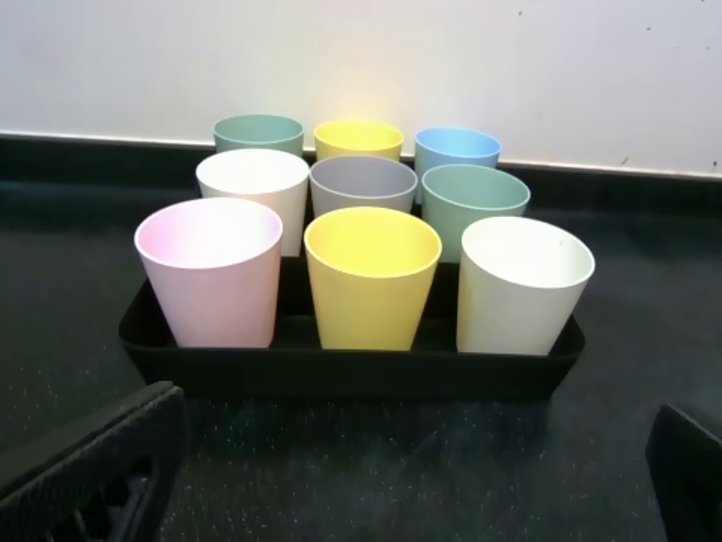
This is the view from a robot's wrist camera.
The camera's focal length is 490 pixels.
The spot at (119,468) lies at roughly 84 millimeters from the camera.
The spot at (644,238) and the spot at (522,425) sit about 303 millimeters from each other.
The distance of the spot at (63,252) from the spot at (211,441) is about 236 millimeters.
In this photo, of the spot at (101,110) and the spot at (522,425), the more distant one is the spot at (101,110).
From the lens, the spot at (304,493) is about 238 millimeters away.
